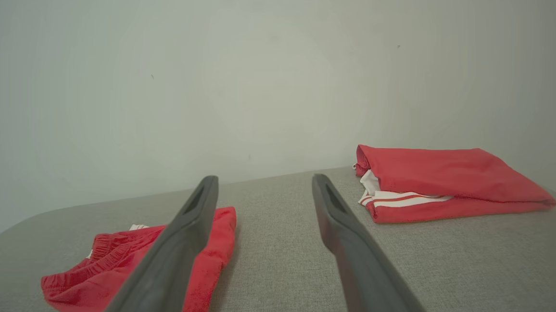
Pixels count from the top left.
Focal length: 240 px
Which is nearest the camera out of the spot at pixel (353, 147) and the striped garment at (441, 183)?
striped garment at (441, 183)
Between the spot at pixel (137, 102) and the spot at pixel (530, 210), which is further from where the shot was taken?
spot at pixel (137, 102)
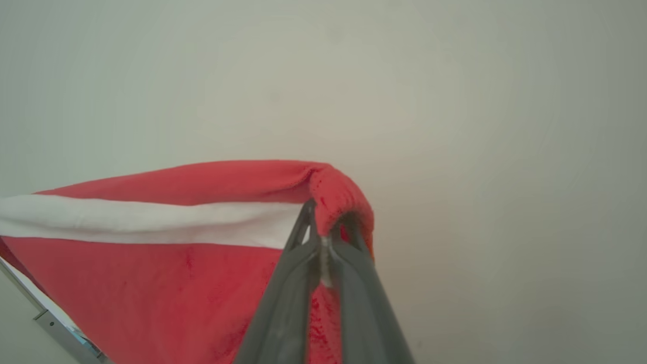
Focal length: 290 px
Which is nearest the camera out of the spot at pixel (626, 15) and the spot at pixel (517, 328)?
spot at pixel (626, 15)
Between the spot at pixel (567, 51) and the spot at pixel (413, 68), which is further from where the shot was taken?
spot at pixel (413, 68)
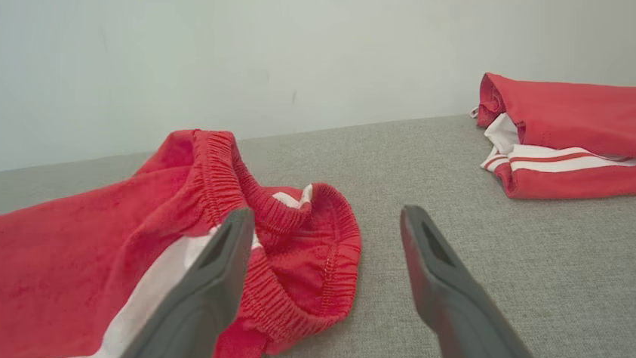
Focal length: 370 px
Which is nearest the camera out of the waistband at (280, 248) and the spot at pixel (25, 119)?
waistband at (280, 248)
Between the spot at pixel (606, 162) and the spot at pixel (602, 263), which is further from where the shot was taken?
spot at pixel (606, 162)
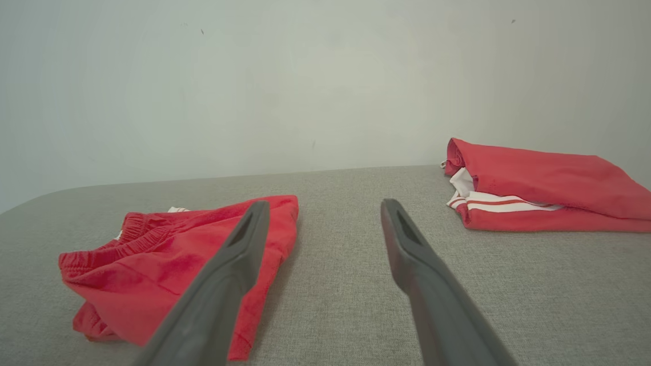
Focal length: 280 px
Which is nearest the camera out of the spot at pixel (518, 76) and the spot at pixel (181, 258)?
spot at pixel (181, 258)
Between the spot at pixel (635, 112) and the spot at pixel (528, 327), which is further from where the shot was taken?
spot at pixel (635, 112)
